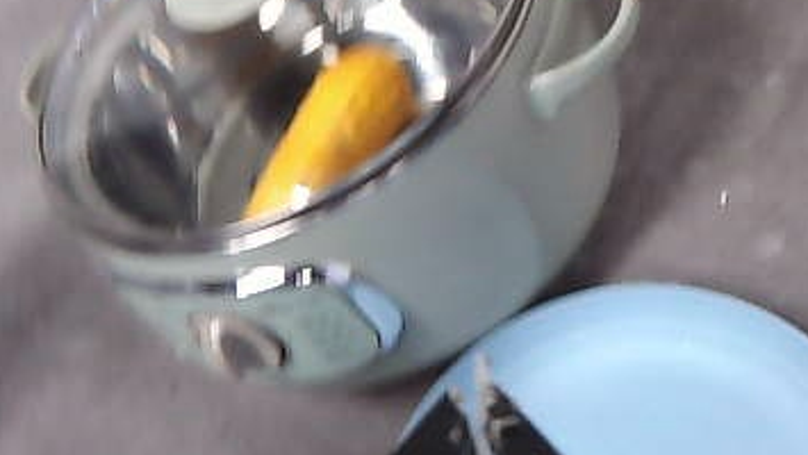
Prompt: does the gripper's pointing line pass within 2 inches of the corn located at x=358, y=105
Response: Nope.

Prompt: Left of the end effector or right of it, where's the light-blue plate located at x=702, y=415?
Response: right

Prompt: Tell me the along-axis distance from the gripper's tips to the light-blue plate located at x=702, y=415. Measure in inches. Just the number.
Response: 9.3

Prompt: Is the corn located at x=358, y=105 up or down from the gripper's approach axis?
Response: down

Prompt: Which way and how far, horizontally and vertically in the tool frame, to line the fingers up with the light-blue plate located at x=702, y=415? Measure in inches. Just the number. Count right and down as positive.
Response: (3.6, 5.8)

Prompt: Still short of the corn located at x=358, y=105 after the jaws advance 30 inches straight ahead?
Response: Nope.

